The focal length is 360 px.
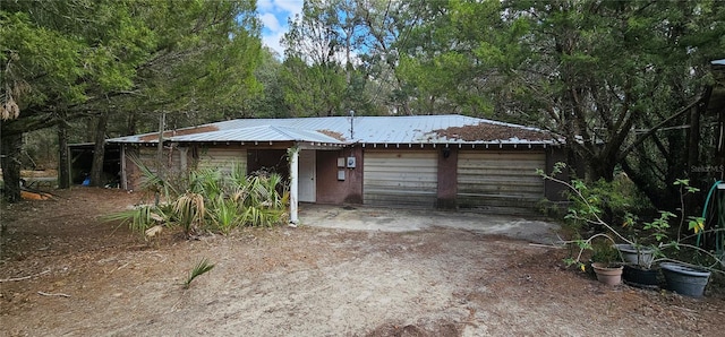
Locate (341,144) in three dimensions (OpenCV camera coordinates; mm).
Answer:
(-566, -658, 9773)

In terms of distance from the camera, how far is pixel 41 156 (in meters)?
21.3

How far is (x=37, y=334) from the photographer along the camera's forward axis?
296 cm

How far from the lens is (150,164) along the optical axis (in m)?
12.3

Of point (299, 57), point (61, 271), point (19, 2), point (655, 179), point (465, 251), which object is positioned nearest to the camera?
point (19, 2)

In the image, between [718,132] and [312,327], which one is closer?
[312,327]

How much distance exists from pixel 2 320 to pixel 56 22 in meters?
2.75

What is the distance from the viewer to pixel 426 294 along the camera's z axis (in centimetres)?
389

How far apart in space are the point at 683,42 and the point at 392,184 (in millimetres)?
6960

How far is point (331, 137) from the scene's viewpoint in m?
10.5

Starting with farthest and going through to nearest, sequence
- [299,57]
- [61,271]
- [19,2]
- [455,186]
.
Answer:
[299,57], [455,186], [61,271], [19,2]

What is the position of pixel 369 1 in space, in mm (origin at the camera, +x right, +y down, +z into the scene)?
(390, -8849, 19156)

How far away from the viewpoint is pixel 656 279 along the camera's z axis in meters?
3.97

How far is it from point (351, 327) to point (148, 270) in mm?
2928

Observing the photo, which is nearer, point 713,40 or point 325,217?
point 713,40

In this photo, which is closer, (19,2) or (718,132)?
(19,2)

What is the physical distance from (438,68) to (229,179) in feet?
13.9

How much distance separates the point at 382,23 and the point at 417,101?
494 centimetres

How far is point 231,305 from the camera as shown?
3.56m

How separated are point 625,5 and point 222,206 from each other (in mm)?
6766

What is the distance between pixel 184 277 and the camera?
169 inches

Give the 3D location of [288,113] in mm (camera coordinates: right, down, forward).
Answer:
(-3962, -2933, 19312)

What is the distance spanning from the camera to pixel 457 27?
576 centimetres
